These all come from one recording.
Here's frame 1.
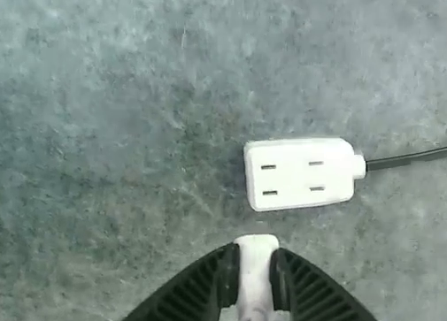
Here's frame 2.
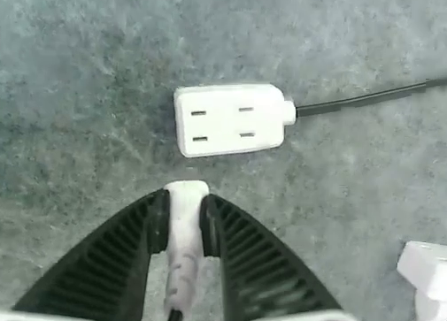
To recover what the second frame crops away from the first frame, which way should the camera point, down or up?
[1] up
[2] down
1
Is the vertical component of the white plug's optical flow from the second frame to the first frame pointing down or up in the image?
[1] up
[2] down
2
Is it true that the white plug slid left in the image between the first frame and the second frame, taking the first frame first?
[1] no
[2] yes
2
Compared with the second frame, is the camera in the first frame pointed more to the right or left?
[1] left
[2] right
1
